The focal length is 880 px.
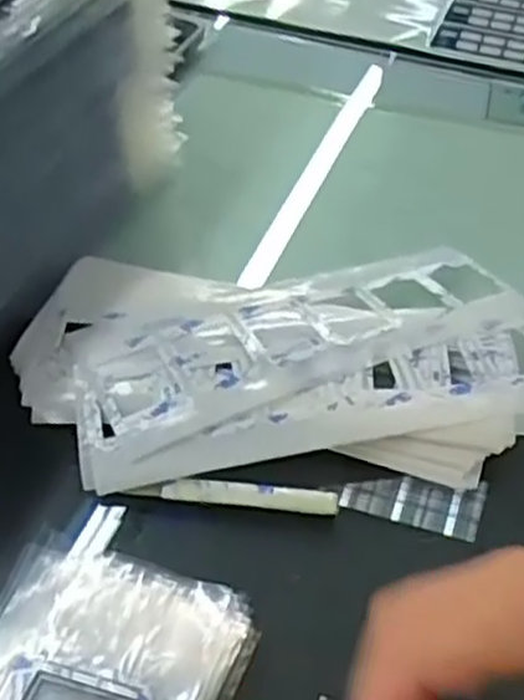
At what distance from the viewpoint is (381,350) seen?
17.19 inches

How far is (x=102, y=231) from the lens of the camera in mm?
534

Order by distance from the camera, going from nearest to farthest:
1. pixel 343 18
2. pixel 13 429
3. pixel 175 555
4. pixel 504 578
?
pixel 504 578, pixel 175 555, pixel 13 429, pixel 343 18

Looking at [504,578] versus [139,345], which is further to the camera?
[139,345]

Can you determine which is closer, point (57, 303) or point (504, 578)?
point (504, 578)

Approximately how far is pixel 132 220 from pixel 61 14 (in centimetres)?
14.1

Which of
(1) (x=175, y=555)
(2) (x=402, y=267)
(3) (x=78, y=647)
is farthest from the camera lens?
(2) (x=402, y=267)

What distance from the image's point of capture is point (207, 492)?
1.292 ft

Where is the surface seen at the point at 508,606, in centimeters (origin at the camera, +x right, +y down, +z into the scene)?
(7.0, 7.3, 24.0)

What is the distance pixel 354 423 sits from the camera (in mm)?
403

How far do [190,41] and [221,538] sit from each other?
0.446 metres

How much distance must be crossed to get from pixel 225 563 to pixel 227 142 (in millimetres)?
333

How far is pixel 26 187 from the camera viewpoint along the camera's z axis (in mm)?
466

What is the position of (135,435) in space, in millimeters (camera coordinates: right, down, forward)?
(-56, 40, 404)

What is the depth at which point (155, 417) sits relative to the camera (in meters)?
0.408

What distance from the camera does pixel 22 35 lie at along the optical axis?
42.1 cm

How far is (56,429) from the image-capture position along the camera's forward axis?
42.1cm

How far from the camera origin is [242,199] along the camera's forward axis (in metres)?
0.603

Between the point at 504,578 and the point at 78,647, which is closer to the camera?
the point at 504,578

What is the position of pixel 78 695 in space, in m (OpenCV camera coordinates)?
(-0.061, 0.115, 0.292)

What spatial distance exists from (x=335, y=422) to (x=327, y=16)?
0.478 m

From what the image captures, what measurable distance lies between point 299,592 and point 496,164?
399mm

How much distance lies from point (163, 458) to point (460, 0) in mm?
566
